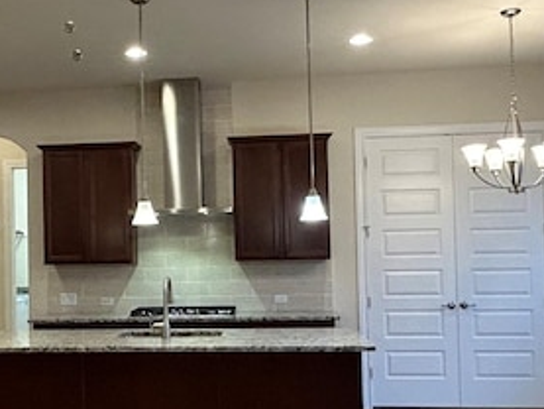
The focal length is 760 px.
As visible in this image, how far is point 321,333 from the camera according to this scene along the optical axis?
4734 millimetres

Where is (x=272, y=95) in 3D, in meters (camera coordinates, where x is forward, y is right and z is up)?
(6.73, -0.02, 0.95)

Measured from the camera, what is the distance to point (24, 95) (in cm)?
677

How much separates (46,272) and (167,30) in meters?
2.72

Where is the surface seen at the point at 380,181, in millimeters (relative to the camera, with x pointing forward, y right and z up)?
(6713, 906, 190)

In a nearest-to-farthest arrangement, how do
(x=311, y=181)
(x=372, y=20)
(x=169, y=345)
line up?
(x=169, y=345), (x=372, y=20), (x=311, y=181)

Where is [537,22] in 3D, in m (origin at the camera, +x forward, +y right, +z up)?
(5.41, 1.75, 1.21)

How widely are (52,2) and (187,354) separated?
2233 mm

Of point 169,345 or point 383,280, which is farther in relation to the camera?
point 383,280

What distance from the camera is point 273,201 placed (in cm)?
638

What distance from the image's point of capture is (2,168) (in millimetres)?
7706

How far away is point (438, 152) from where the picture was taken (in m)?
6.73

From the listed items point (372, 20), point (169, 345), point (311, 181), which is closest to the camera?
point (169, 345)

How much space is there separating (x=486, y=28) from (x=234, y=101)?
7.19ft

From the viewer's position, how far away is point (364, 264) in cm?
666

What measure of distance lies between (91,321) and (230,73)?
239 centimetres

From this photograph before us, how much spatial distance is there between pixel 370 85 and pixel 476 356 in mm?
2473

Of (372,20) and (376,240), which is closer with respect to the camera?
(372,20)

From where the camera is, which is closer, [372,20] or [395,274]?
[372,20]

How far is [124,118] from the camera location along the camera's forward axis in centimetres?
676

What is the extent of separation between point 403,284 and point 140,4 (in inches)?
135

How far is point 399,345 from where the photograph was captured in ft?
21.8

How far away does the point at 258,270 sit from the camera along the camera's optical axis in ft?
21.7
